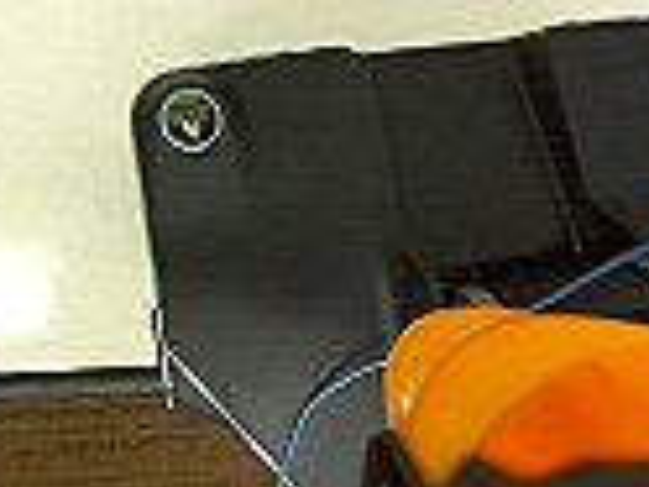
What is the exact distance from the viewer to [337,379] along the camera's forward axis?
0.402 metres

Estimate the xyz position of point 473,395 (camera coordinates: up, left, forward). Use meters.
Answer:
(-0.038, -0.038, 0.120)

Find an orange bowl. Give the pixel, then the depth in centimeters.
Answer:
(562, 395), 17.0 centimeters

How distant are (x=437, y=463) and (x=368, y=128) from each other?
1.217ft

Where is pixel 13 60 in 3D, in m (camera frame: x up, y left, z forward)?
(0.263, 0.447, 0.678)

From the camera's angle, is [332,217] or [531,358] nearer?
[531,358]

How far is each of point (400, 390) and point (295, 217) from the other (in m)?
0.292

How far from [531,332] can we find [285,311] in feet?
0.962

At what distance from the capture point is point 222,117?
1.403 ft

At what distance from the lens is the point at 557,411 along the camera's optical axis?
169 mm

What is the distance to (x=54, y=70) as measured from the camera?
683 millimetres

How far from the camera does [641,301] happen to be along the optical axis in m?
0.368

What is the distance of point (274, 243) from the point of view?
418 mm

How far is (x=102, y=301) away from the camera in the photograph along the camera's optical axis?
0.673 meters

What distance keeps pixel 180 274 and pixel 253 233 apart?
7.2 cm

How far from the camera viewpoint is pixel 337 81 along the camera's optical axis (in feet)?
1.483

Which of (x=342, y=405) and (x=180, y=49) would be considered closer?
(x=342, y=405)

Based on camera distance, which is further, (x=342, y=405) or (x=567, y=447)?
(x=342, y=405)
